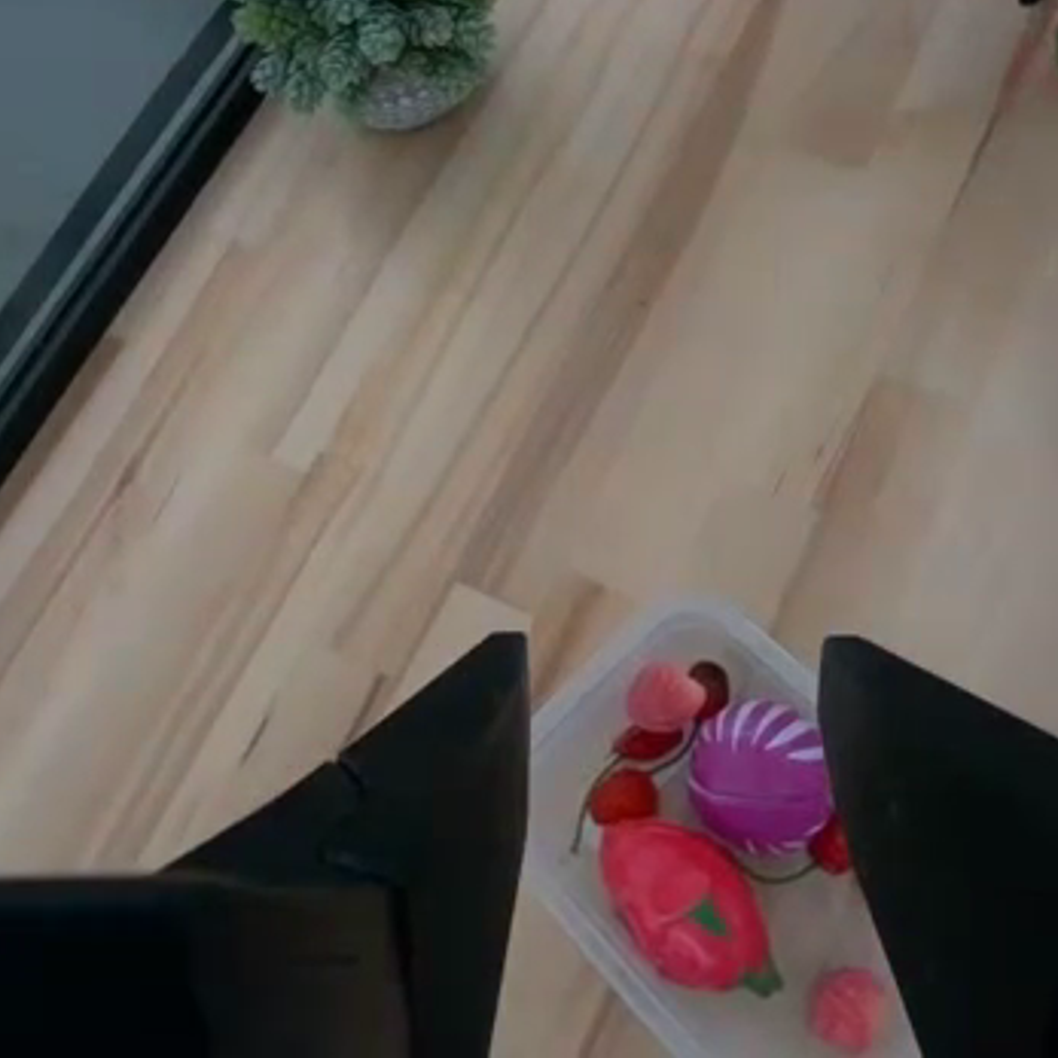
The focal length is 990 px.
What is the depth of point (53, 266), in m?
1.73
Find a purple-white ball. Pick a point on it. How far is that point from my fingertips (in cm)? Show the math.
Where the fingertips would meet: pixel (677, 690), depth ≈ 11.0 cm
Purple-white ball: pixel (760, 782), depth ≈ 34.7 cm
Forward = object depth - fingertip depth = 34.7 - 11.0 = 23.7 cm
Right of the fingertips ≈ 5.1 cm
Down from the fingertips ≈ 7.4 cm
Distance = √(forward² + right² + down²) = √(23.7² + 5.1² + 7.4²) = 25.3 cm
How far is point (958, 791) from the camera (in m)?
0.07
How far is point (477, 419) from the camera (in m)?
0.47
